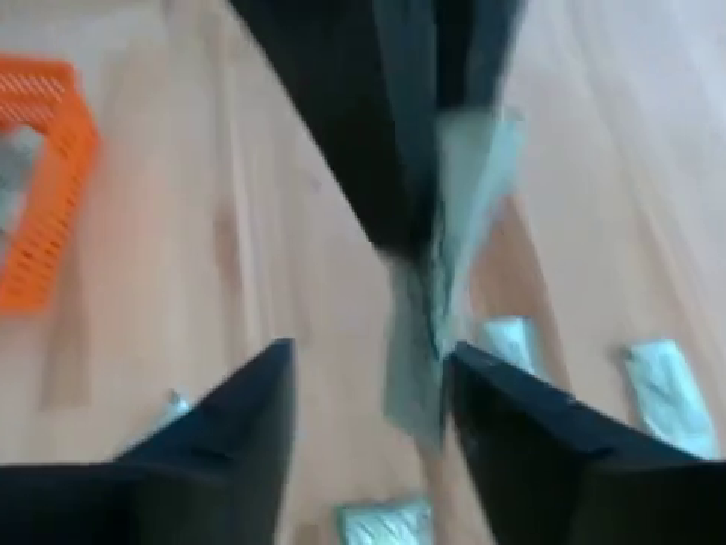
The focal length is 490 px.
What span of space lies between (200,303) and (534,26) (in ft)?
0.950

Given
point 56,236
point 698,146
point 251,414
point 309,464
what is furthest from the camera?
point 698,146

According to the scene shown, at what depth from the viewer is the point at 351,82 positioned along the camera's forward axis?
0.074 m

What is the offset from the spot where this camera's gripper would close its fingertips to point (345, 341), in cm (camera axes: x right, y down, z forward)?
(-1.3, 2.0, 17.0)

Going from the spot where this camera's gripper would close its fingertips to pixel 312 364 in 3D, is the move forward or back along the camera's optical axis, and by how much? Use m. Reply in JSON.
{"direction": "forward", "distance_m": 0.166}

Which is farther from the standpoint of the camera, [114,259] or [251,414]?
[114,259]

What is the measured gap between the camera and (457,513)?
25.4cm

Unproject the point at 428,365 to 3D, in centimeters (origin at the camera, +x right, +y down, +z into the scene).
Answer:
(1.3, 1.9, 10.2)

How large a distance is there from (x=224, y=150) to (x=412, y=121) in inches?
10.43

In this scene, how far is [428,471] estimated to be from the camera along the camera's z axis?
26.0 centimetres

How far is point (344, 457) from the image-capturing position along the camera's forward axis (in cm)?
26.1

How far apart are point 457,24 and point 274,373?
65mm

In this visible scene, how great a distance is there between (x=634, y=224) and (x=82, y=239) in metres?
0.337

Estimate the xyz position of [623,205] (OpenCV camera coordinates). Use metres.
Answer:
(0.156, -0.040, 0.304)

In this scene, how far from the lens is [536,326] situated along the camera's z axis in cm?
28.2

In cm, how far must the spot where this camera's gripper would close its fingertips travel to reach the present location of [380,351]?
17.0

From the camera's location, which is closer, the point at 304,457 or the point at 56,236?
the point at 304,457

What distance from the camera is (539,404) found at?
0.247ft

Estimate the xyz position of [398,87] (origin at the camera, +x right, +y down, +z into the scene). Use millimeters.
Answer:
(5, -27, 72)

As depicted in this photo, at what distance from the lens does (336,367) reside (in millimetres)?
275

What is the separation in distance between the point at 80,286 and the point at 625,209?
33.3 centimetres

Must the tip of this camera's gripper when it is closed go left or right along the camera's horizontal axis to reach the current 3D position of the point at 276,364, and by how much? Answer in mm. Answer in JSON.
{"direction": "left", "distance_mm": 19}

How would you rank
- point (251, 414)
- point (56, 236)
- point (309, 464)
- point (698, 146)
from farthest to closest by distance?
point (698, 146) → point (56, 236) → point (309, 464) → point (251, 414)

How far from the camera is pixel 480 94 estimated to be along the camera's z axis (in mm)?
83

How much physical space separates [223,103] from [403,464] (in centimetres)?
25.3

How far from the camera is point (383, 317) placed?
0.284 m

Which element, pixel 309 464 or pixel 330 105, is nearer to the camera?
pixel 330 105
